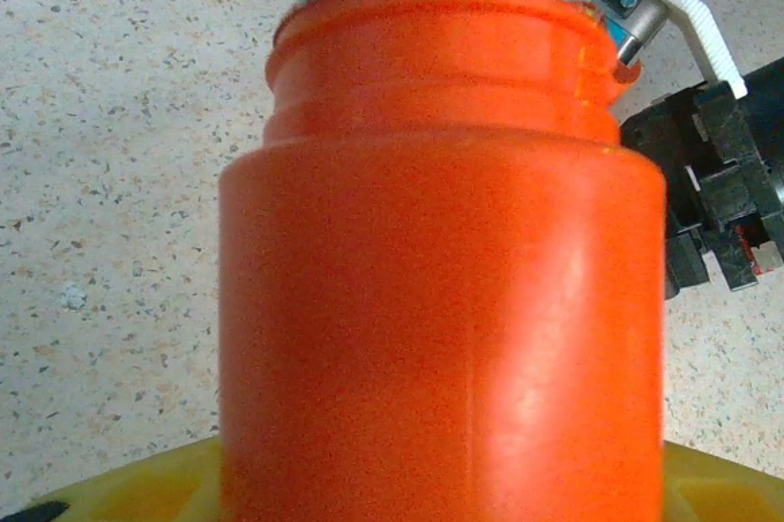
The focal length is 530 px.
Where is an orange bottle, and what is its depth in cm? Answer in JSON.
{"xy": [445, 341], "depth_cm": 4.8}
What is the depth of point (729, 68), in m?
0.169
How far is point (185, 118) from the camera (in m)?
0.217
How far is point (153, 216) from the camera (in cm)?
19.8
